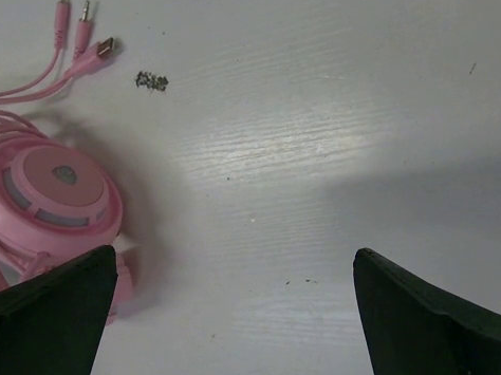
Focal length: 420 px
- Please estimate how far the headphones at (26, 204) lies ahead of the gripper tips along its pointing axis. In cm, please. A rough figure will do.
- 8 cm.
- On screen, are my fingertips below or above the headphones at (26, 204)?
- Below.
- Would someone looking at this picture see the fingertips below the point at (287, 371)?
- No.
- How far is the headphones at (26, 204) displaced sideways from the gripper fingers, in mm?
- 134 mm left.
